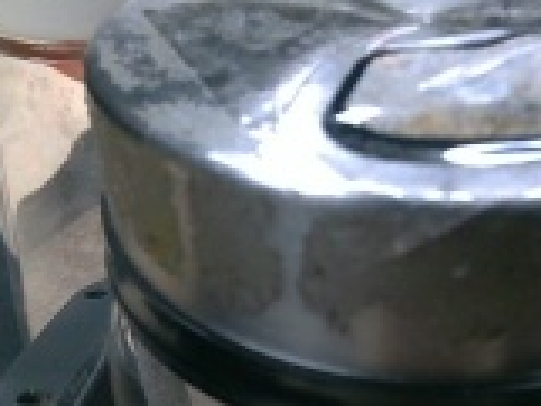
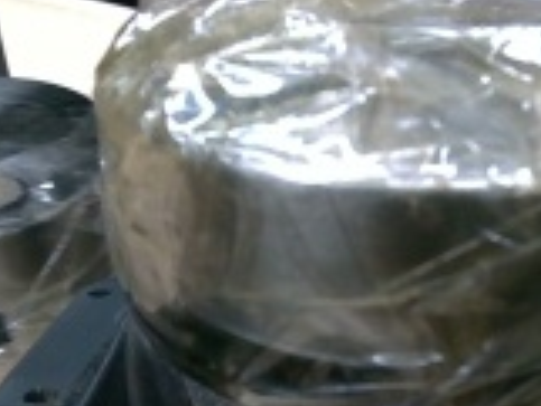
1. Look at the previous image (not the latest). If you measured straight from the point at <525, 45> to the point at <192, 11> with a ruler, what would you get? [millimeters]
About 32 millimetres
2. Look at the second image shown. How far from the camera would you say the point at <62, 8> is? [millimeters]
About 622 millimetres
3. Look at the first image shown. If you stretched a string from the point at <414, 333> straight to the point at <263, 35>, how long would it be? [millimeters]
About 32 millimetres
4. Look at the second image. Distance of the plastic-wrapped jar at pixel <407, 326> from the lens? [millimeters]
About 58 millimetres
